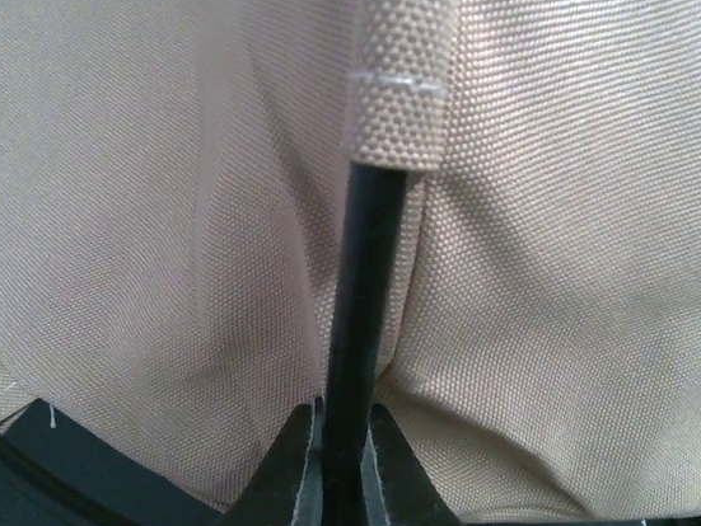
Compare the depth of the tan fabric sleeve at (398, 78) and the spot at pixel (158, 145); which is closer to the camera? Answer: the tan fabric sleeve at (398, 78)
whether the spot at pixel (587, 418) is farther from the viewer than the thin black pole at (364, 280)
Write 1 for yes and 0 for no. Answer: 1
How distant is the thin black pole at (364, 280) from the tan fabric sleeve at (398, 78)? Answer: approx. 2.8 centimeters
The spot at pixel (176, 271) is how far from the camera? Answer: approx. 11.5 centimeters
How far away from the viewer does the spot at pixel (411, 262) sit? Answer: approx. 9.0 centimeters
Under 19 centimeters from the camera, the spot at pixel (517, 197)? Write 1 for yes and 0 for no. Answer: 1
